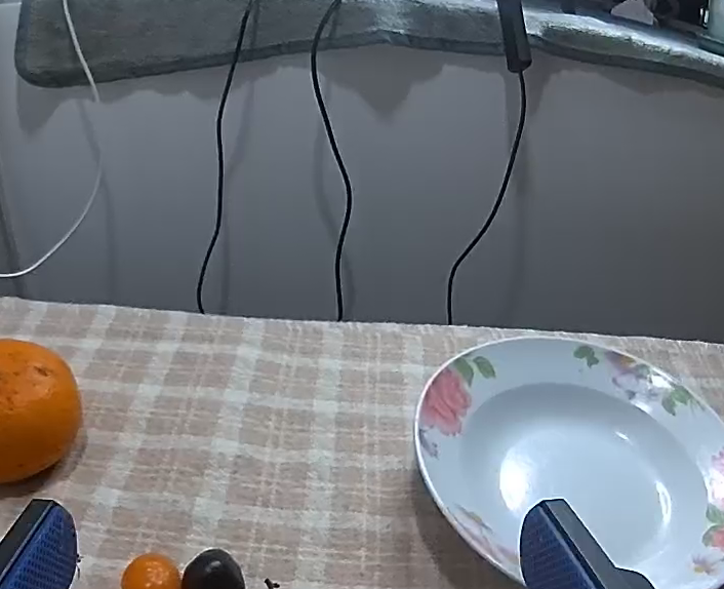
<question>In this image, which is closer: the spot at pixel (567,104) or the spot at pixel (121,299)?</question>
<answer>spot at pixel (567,104)</answer>
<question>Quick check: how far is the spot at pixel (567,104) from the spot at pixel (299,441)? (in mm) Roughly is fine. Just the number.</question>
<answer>382</answer>
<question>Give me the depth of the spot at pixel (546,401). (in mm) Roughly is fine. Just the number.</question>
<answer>333</answer>
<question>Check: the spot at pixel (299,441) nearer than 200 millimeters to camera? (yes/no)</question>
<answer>no</answer>
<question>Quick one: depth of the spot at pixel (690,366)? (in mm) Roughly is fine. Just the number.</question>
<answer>404</answer>
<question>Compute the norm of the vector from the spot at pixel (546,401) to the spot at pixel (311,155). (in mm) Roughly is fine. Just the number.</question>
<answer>304</answer>
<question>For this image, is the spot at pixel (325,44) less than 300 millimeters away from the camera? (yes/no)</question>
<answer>no</answer>
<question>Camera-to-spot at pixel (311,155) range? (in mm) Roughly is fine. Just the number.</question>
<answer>534</answer>
